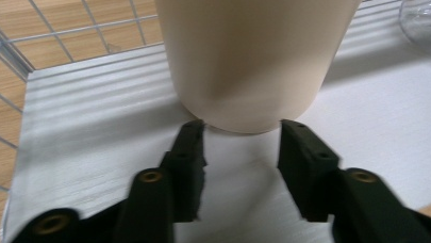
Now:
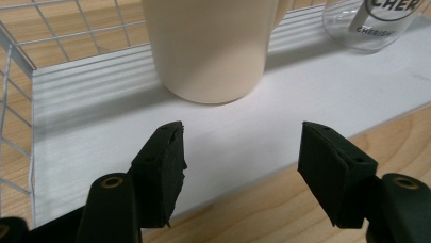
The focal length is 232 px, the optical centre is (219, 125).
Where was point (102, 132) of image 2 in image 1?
[99, 164]
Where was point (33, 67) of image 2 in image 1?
[31, 68]
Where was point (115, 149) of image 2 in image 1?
[113, 190]
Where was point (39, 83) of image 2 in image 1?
[34, 90]
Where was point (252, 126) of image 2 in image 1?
hidden
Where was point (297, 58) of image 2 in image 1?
[362, 68]
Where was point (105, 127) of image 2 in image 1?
[104, 156]
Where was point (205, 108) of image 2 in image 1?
[236, 136]
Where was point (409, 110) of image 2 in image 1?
out of view
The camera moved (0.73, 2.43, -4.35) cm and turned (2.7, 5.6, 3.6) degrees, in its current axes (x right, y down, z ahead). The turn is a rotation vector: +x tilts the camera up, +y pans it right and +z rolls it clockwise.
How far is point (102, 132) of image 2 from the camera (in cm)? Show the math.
Match in image 1: (99, 164)
Lens distortion: small
With the camera's turn undone = (99, 164) rotated by (-2.7, -5.6, -3.6) degrees = (70, 187)
Shift in y = 187 - 132 = 55 px
Pixels from centre = 187 - 125 = 62 px
Depth = (focal length * move down - pixels from centre * move ahead) / shift = (232 * 2.43 - 62 * (-4.35)) / 55 = (563.76 - (-269.7)) / 55 = 833.46 / 55 = 15.2 cm
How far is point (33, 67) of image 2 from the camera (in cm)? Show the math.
Match in image 1: (31, 68)
Lens distortion: small
With the camera's turn undone = (31, 68) rotated by (-2.7, -5.6, -3.6) degrees = (-11, 88)
Shift in x = -11 - 33 = -44 px
Pixels from centre = -11 - 219 = -230 px
Depth = (focal length * move right - pixels from centre * move ahead) / shift = (232 * 0.73 - (-230) * (-4.35)) / (-44) = (169.36 - 1000.5) / (-44) = -831.14 / (-44) = 18.9 cm
